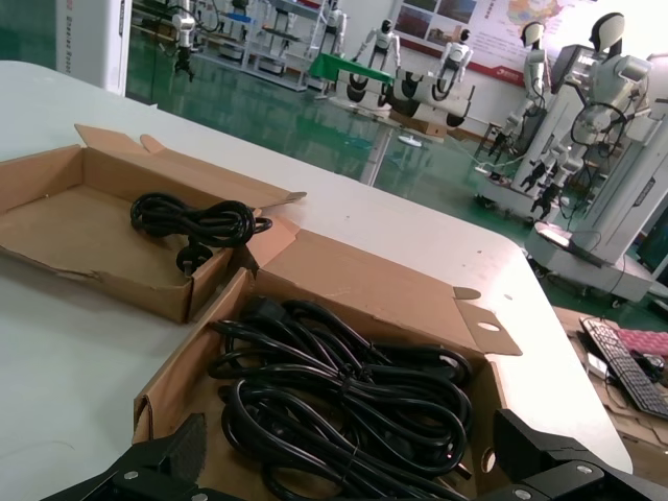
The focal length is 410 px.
The photo places the surface at (476, 57) at a depth of 4.11 metres.
The camera is separated from the surface at (652, 33) by 3.02 metres.
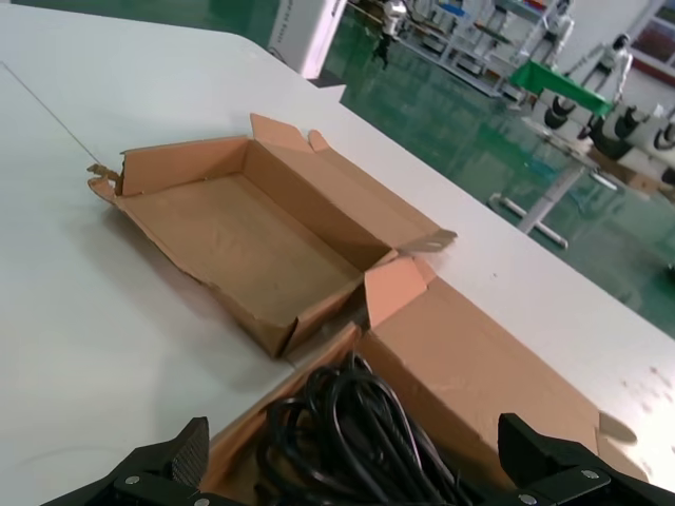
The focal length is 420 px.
The photo places the empty box at pixel (244, 233) at a depth of 0.45 metres.
The camera is separated from the surface at (371, 86) by 3.45 metres.
